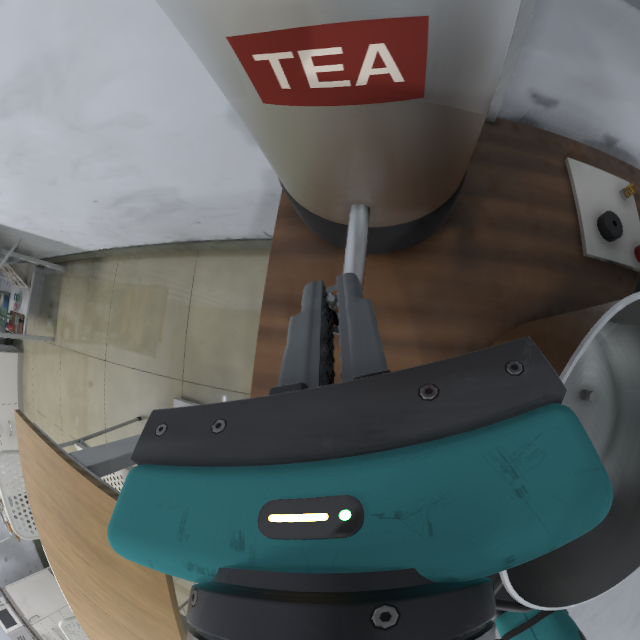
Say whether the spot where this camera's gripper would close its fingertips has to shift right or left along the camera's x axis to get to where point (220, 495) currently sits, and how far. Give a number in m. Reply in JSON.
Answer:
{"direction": "left", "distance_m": 0.028}

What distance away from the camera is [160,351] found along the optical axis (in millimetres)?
1197

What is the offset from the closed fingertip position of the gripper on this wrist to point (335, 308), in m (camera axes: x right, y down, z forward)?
(0.000, 0.008, -0.008)

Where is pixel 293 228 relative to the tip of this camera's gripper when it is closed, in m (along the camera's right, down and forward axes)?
(-0.039, -0.095, 0.181)

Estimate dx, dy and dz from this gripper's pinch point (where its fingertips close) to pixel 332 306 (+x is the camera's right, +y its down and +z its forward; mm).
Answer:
(-2, 7, -10)

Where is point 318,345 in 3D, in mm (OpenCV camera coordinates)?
(-1, 9, 103)

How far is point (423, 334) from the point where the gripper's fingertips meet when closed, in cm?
17.2

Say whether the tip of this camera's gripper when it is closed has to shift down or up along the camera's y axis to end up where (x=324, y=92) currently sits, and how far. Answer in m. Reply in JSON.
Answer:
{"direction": "up", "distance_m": 0.085}

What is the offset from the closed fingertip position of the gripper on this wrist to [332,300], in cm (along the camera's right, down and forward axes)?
(-0.2, 0.5, -1.9)

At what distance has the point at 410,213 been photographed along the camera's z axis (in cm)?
22.2

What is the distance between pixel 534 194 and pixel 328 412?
1.272ft

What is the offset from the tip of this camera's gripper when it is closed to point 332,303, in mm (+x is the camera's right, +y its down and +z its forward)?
(-2, 6, -18)

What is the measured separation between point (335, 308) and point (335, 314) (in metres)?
0.036

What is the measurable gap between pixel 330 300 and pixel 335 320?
0.157 ft

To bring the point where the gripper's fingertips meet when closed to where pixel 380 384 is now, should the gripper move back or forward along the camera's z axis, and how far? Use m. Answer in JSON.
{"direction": "back", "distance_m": 0.089}

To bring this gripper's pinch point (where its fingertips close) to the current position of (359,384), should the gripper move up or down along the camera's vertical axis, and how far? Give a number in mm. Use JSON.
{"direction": "down", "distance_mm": 29}

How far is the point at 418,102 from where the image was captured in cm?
10.2

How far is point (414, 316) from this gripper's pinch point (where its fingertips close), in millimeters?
168

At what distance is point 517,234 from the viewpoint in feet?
0.902

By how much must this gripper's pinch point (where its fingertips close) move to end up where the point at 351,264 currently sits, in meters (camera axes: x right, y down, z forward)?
(0.015, -0.025, 0.050)
